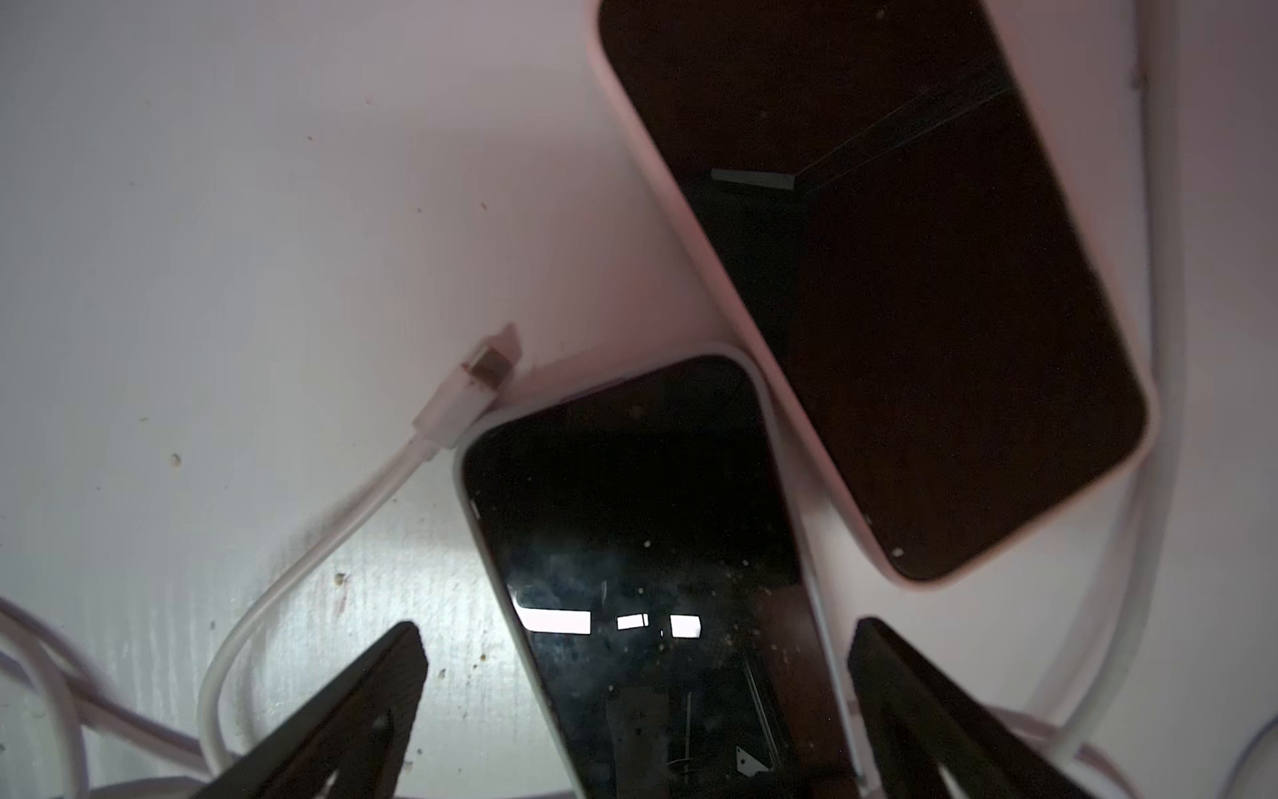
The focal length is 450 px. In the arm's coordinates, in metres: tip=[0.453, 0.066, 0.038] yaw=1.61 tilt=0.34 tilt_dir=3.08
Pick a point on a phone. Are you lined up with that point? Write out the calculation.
Phone: at (645, 553)
Going straight down, the gripper lands at: (630, 594)
Offset right in the image ≈ 0.003 m
Offset up in the image ≈ 0.010 m
Image right, in the arm's axes = (cos(yaw), sin(yaw)) = (cos(1.61), sin(1.61)) = (-0.039, 0.999)
Image up, in the arm's axes = (-sin(yaw), cos(yaw)) = (-0.999, -0.039)
Move = offset right * image right + offset up * image up = 0.003 * (-0.039, 0.999) + 0.010 * (-0.999, -0.039) = (-0.010, 0.003) m
Target = tip + move = (0.453, 0.066) + (-0.010, 0.003) = (0.443, 0.069) m
Length of the move = sqrt((-0.010)^2 + 0.003^2) = 0.010 m
Lined up (within 0.02 m)? 0.010 < 0.02, so yes
